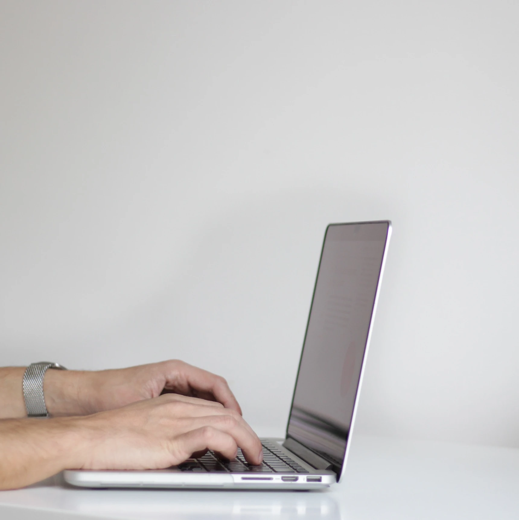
Let me check the distance from the silver wristwatch at x=37, y=388 to the laptop keyboard at x=242, y=466. Report lengths in cm. 28.1 centimeters
